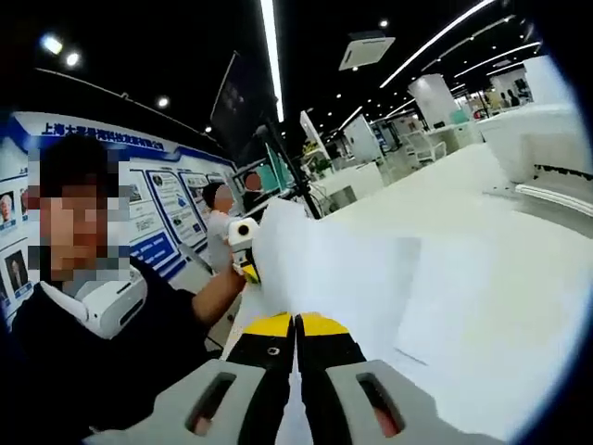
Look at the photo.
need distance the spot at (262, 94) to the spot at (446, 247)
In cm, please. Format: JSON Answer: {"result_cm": 84}
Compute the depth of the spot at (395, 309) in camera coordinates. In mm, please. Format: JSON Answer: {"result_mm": 187}
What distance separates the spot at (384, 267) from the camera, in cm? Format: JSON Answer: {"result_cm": 27}
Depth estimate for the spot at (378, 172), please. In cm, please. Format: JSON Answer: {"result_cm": 195}
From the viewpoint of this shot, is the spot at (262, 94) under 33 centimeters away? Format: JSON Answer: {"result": false}
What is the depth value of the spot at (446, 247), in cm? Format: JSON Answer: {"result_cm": 22}
